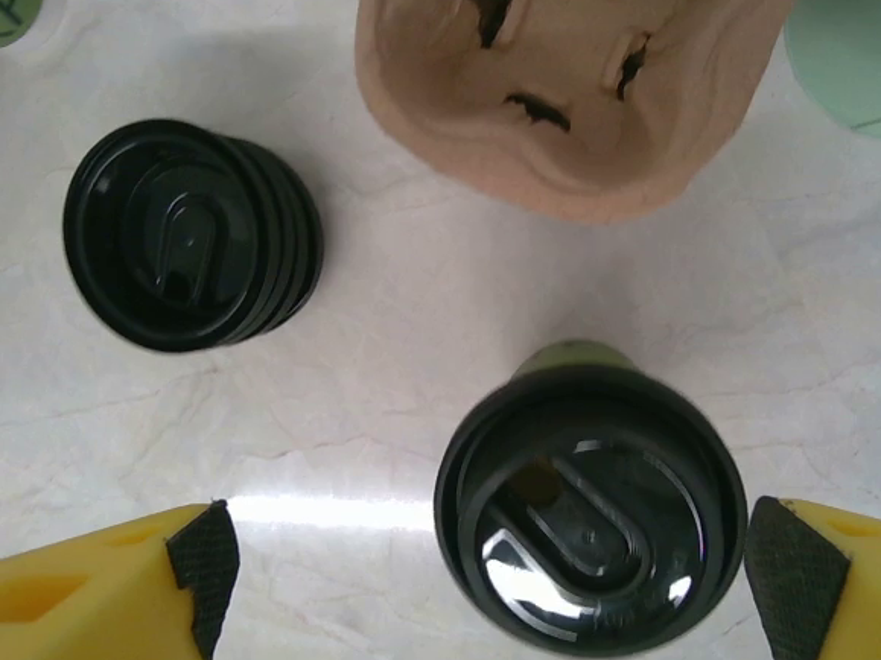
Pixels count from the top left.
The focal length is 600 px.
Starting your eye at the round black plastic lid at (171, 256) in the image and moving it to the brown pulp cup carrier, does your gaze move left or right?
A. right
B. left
A.
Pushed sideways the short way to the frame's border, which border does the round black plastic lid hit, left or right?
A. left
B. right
A.
